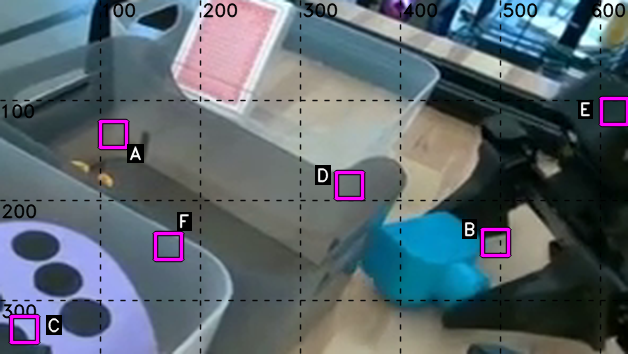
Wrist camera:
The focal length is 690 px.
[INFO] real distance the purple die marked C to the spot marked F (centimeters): 8
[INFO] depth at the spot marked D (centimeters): 39
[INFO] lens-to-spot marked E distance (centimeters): 36
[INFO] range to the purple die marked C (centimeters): 20
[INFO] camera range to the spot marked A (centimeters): 45
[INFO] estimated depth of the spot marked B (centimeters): 49
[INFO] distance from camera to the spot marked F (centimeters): 27
